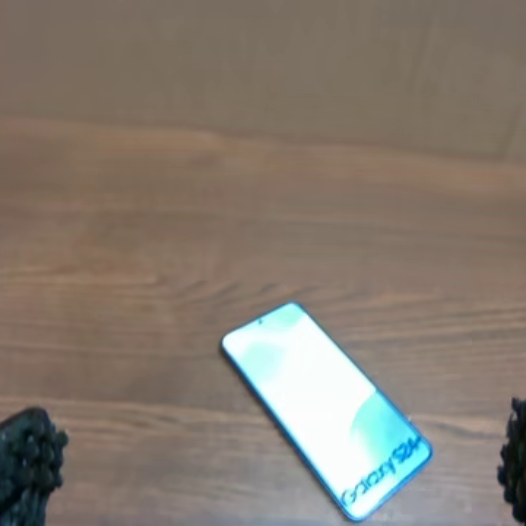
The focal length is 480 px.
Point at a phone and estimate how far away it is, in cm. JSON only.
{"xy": [364, 450], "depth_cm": 30.9}
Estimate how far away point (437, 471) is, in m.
0.314
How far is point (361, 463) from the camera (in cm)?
30.3
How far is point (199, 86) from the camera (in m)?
0.558
